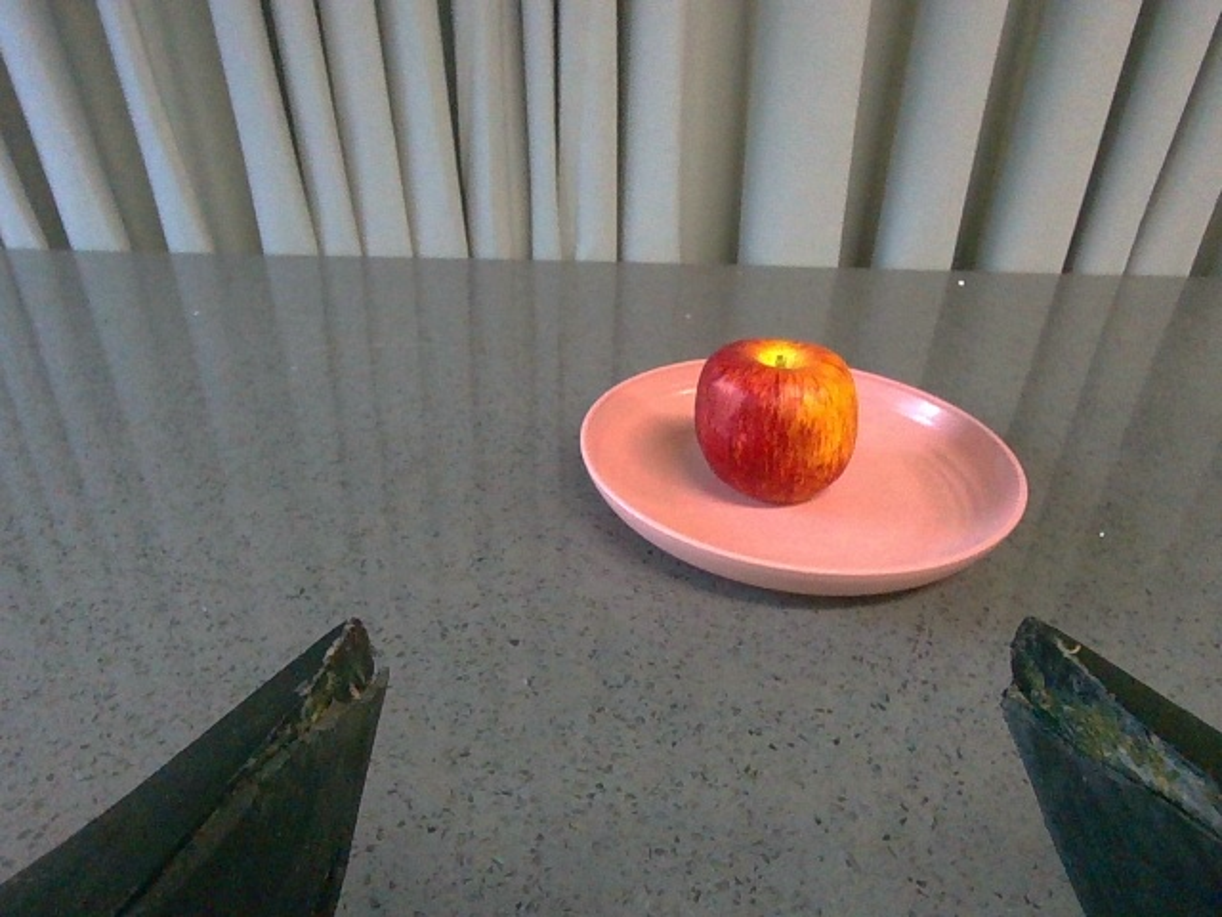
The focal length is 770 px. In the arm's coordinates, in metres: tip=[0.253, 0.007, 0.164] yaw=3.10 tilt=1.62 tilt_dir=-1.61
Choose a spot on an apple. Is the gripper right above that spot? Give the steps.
Apple: pixel (778, 423)
Spot straight below the gripper: below the image
Gap right in the image: about 0.062 m
Gap up in the image: about 0.203 m
Image right, in the arm's axes = (cos(yaw), sin(yaw)) = (cos(3.10), sin(3.10)) = (-0.999, 0.042)
Image up, in the arm's axes = (-sin(yaw), cos(yaw)) = (-0.042, -0.999)
Move = gap right * image right + gap up * image up = 0.062 * (-0.999, 0.042) + 0.203 * (-0.042, -0.999) = (-0.070, -0.200) m
Target = tip + move = (0.253, 0.007) + (-0.070, -0.200) = (0.183, -0.193) m
Length of the move = sqrt((-0.070)^2 + (-0.200)^2) = 0.212 m
Lined up (within 0.02 m)? 0.212 >= 0.02, so no
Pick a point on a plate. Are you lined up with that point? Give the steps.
Plate: pixel (917, 518)
Spot straight below the gripper: below the image
Gap right in the image: about 0.130 m
Gap up in the image: about 0.204 m
Image right, in the arm's axes = (cos(yaw), sin(yaw)) = (cos(3.10), sin(3.10)) = (-0.999, 0.042)
Image up, in the arm's axes = (-sin(yaw), cos(yaw)) = (-0.042, -0.999)
Move = gap right * image right + gap up * image up = 0.130 * (-0.999, 0.042) + 0.204 * (-0.042, -0.999) = (-0.138, -0.198) m
Target = tip + move = (0.253, 0.007) + (-0.138, -0.198) = (0.115, -0.191) m
Length of the move = sqrt((-0.138)^2 + (-0.198)^2) = 0.241 m
Lined up (within 0.02 m)? 0.241 >= 0.02, so no
